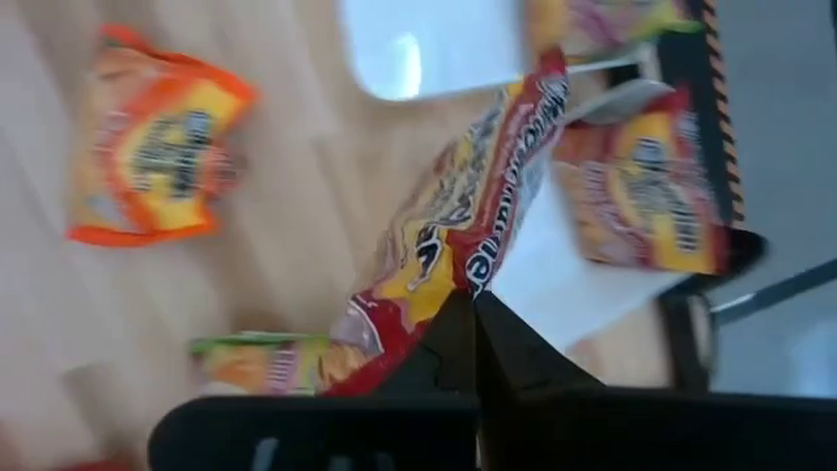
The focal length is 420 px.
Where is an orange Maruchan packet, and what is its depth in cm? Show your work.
Pixel: (164, 104)
Edges: (123, 245), (181, 55)
Apparent size = √((181 - 123)² + (245 - 55)²) = 199 px
Physical size ≈ 13.5 cm
Depth = focal length · physical size / apparent size = 420 · 13.5 / 199 = 28.5 cm
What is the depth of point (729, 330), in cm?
134.6
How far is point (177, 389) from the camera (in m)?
0.34
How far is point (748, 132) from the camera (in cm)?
126.6
